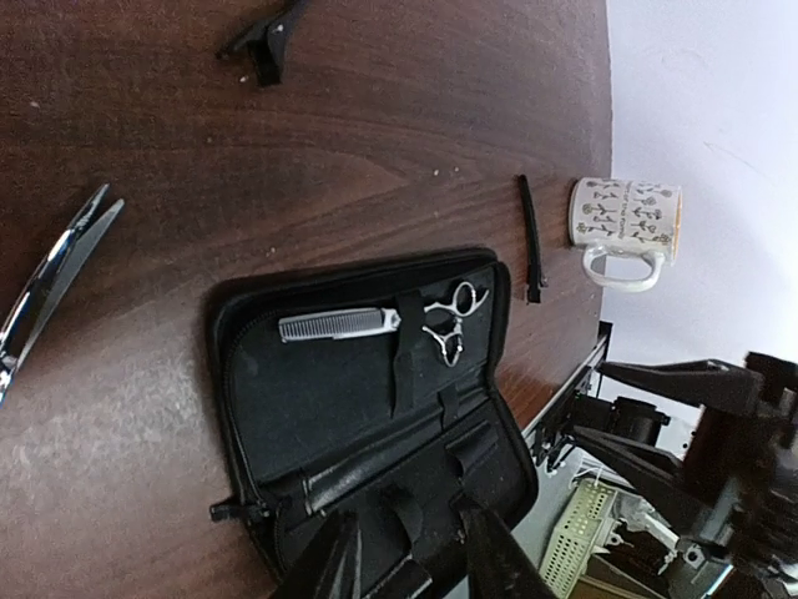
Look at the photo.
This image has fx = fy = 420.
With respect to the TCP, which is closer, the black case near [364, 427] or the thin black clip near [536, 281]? the black case
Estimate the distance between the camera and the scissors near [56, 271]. roughly 10.0 centimeters
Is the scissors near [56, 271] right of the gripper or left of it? left
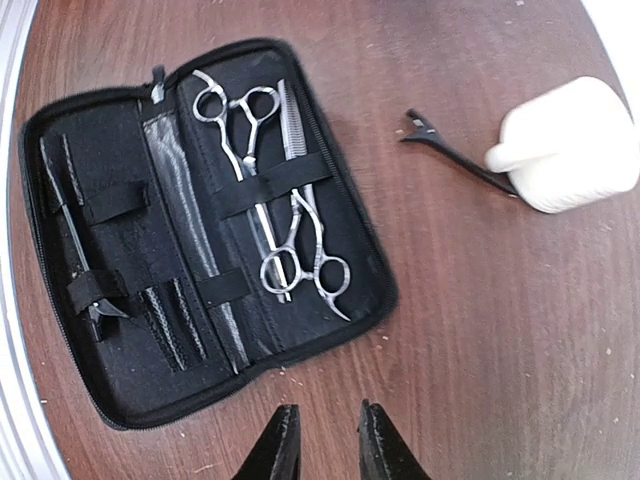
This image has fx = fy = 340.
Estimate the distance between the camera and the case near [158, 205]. roughly 19.8 centimeters
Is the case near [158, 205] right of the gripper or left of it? left
